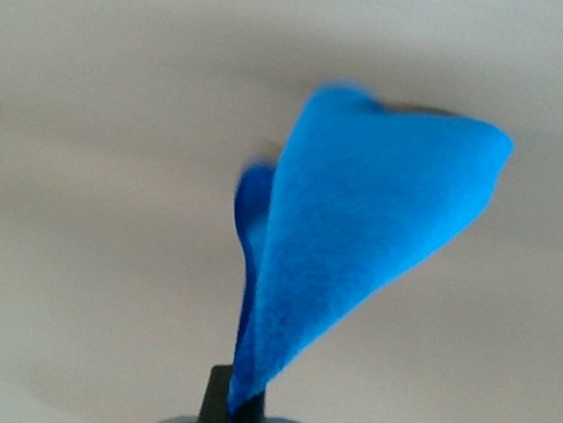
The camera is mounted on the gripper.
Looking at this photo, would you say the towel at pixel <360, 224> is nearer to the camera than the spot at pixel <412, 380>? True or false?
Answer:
True
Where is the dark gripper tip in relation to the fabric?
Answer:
The dark gripper tip is at the lower end of the blue fabric, pinching it.
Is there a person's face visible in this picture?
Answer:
No, there isn't.
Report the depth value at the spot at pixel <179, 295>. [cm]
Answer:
I'd estimate 41.5 cm.
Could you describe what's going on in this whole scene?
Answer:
A piece of bright blue fabric is pinched at its lower end by a dark gripper at the bottom of the view, and it fans out toward the upper right. The background is a plain, blurry beige-grey surface with soft shadows.
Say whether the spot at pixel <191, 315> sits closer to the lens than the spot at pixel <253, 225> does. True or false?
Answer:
False
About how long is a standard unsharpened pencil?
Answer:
A standard unsharpened pencil is about 19 centimetres long.
